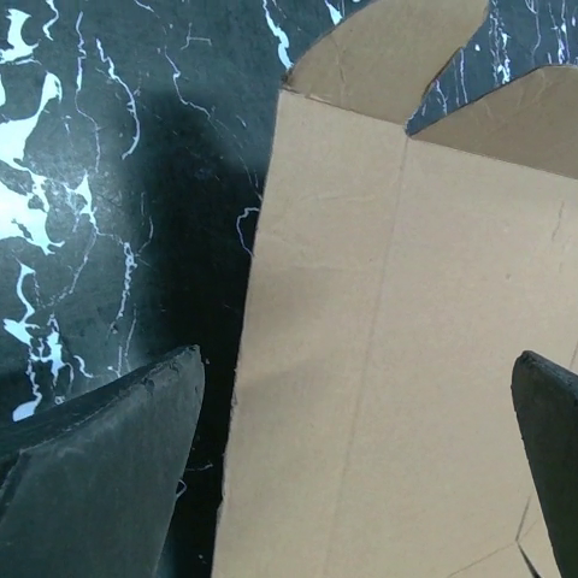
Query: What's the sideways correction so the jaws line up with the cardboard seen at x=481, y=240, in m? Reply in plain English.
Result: Taken left-right from the claw, the cardboard seen at x=481, y=240 is located 0.057 m right.
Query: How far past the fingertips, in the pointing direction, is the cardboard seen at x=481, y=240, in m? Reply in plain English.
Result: The approach-axis offset between the TCP and the cardboard seen at x=481, y=240 is 0.093 m.
